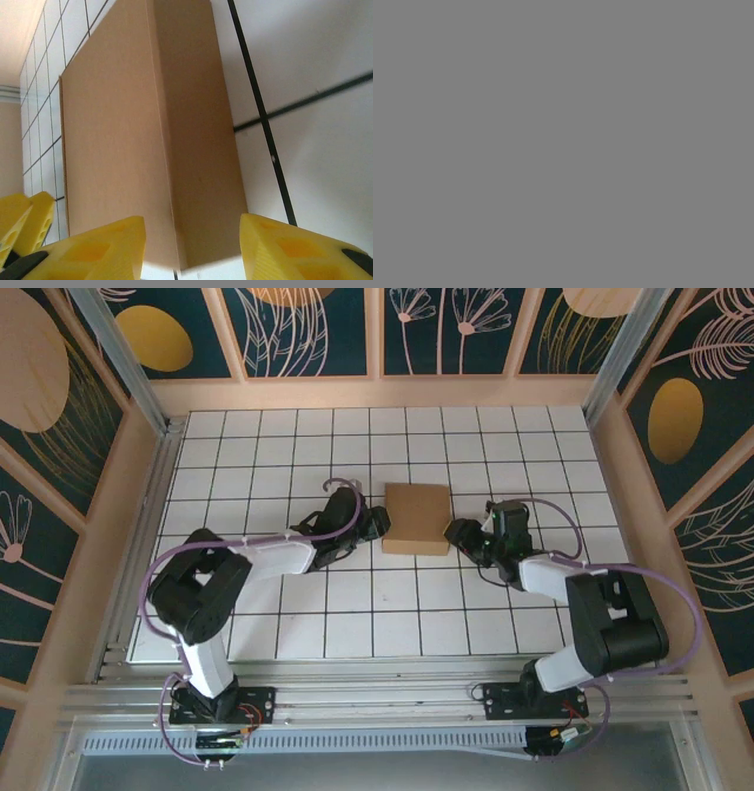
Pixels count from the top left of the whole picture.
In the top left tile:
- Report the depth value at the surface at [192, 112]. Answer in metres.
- 0.118 m
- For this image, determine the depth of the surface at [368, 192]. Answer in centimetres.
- 9.2 cm
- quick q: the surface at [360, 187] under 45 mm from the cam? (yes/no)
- No
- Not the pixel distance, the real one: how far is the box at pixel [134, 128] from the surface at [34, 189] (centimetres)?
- 53.4 cm
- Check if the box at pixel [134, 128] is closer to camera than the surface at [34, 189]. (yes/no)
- Yes
